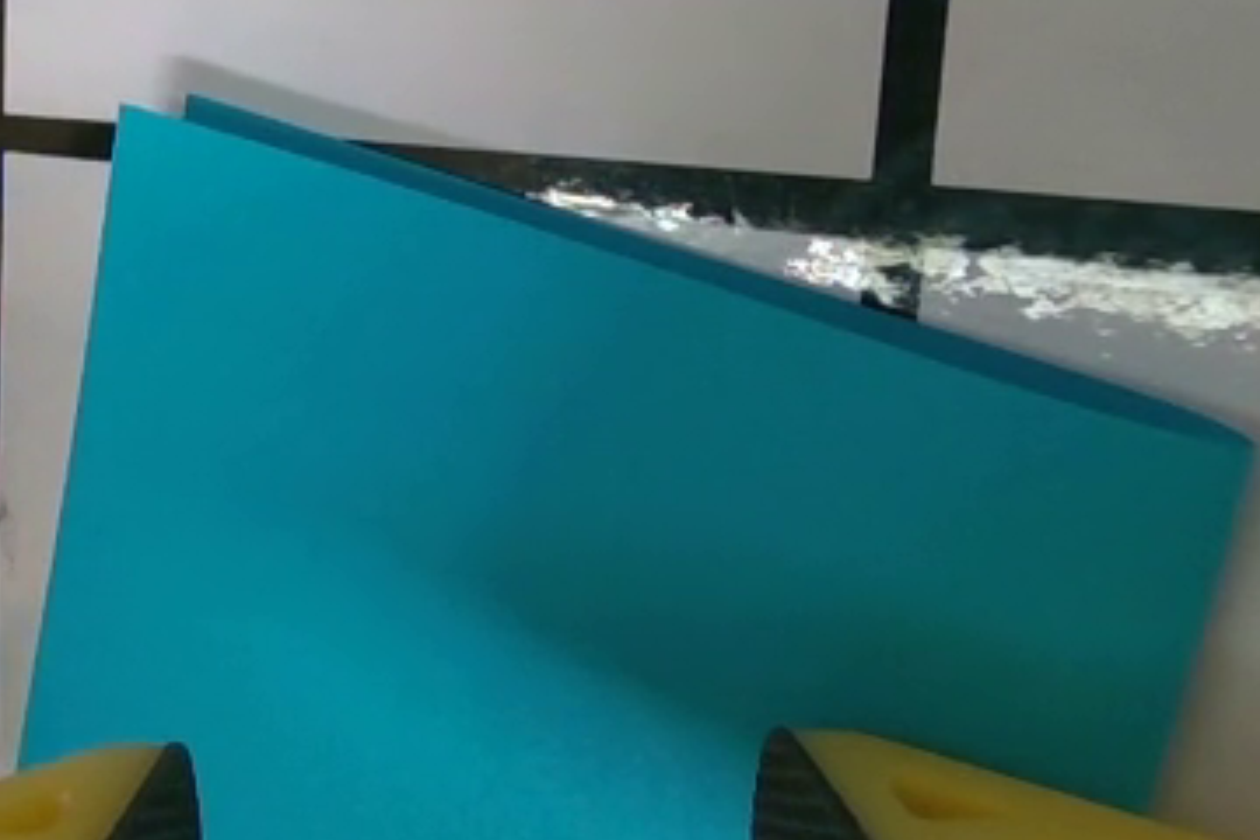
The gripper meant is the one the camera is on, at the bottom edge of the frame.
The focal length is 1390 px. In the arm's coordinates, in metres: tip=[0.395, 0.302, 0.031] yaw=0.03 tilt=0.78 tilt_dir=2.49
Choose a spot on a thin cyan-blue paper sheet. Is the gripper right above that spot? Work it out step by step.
Thin cyan-blue paper sheet: at (491, 505)
Where the gripper would land: (593, 753)
Offset right in the picture ~ -0.008 m
Offset up in the picture ~ 0.018 m
Picture right, in the arm's axes = (cos(yaw), sin(yaw)) = (cos(0.03), sin(0.03)) = (1.000, 0.030)
Picture up, in the arm's axes = (-sin(yaw), cos(yaw)) = (-0.030, 1.000)
Move = offset right * picture right + offset up * picture up = -0.008 * (1.000, 0.030) + 0.018 * (-0.030, 1.000) = (-0.009, 0.018) m
Target = tip + move = (0.395, 0.302) + (-0.009, 0.018) = (0.386, 0.320) m
Distance to move = sqrt((-0.009)**2 + 0.018**2) = 0.02012 m
Lined up (within 0.02 m)? 0.02012 >= 0.02, so no
